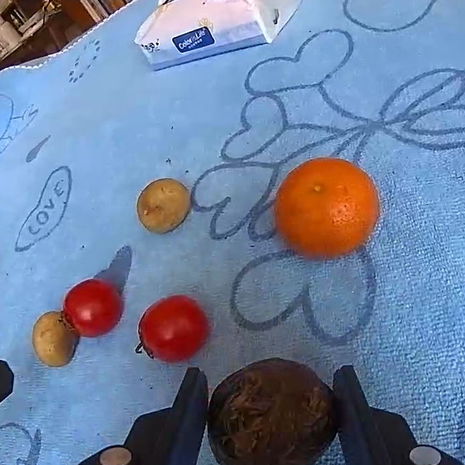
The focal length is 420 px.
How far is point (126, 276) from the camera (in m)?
0.21
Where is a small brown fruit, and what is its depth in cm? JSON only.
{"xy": [54, 337], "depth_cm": 18.4}
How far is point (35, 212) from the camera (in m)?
0.30
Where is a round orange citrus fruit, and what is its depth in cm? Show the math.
Position in the image: (328, 203)
Opposite edges: (274, 208), (379, 208)
Size in pixels = 379 - 274 = 105 px
Physical size ≈ 3.9 cm
Depth = focal length · physical size / size in pixels = 420 · 3.9 / 105 = 15.6 cm
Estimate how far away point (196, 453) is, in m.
0.10
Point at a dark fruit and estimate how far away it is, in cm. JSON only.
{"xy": [272, 422], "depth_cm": 10.1}
